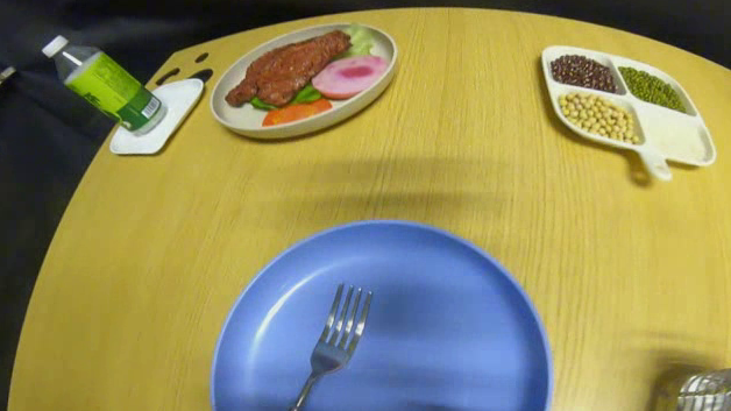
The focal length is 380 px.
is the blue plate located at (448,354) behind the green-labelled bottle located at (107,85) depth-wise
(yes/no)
no

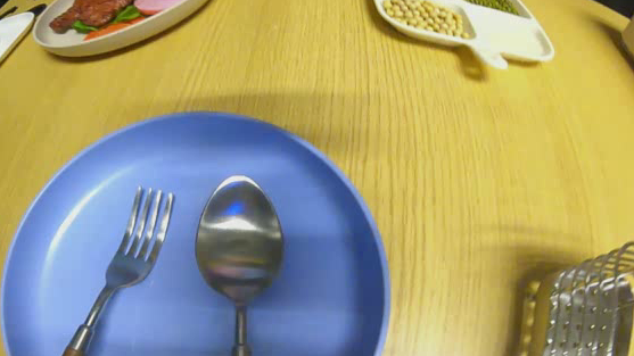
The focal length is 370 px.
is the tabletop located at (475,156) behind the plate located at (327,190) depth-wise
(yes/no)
yes

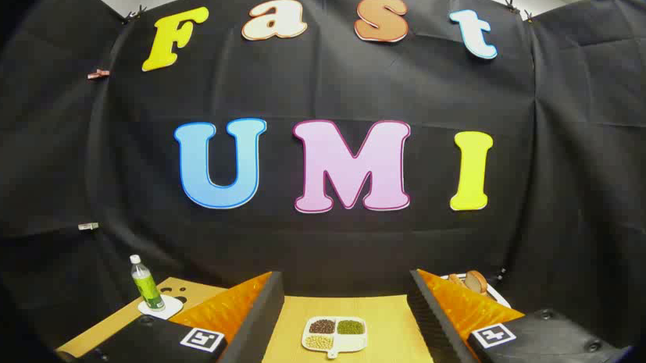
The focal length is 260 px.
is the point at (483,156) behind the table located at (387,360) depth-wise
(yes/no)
yes

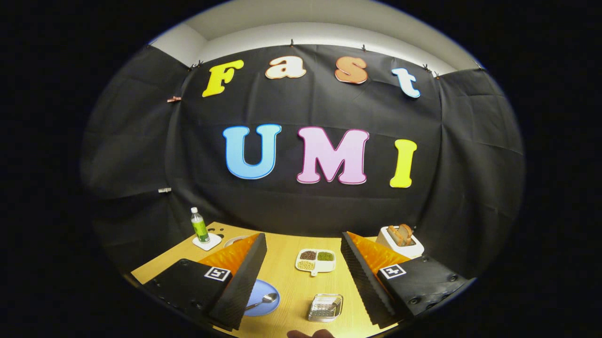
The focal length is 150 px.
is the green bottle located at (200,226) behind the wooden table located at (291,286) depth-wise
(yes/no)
yes

